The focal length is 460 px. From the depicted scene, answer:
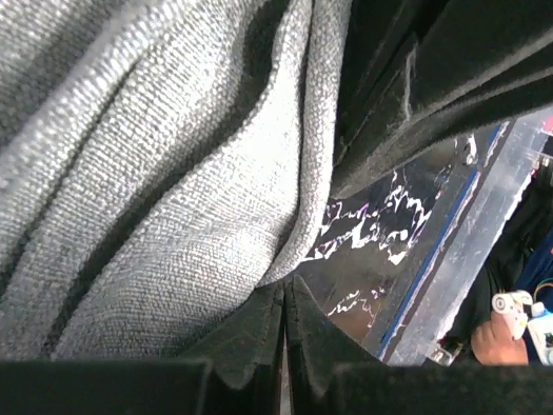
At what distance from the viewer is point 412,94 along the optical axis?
0.263ft

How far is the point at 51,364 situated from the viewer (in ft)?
0.110

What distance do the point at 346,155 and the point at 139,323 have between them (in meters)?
0.056

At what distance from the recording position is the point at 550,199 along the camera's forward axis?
101.9 centimetres

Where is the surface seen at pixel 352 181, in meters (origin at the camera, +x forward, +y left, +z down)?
(0.109, -0.018, -0.006)

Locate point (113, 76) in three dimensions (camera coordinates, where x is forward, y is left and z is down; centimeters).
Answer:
(6.0, 2.1, -1.7)

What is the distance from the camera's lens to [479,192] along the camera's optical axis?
39.2 cm

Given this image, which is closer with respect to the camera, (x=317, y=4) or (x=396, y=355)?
(x=317, y=4)

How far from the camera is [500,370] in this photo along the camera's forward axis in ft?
0.106

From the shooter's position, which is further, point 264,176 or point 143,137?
point 264,176

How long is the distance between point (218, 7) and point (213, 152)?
0.072 ft

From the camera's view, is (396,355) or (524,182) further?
(524,182)

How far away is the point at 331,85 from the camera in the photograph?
8.5 centimetres

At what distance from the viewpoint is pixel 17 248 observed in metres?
0.062

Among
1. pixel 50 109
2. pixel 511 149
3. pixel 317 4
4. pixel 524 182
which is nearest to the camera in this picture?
pixel 50 109

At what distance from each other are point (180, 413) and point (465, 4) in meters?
0.064

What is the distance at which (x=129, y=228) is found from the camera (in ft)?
0.247

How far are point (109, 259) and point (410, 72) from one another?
60 millimetres

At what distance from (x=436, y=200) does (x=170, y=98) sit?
24.5cm

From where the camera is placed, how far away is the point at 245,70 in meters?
0.078

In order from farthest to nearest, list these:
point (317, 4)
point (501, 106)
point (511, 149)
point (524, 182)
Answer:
1. point (524, 182)
2. point (511, 149)
3. point (501, 106)
4. point (317, 4)

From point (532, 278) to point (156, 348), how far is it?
1.076 m

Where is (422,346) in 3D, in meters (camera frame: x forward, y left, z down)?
(0.624, -0.205, 0.194)
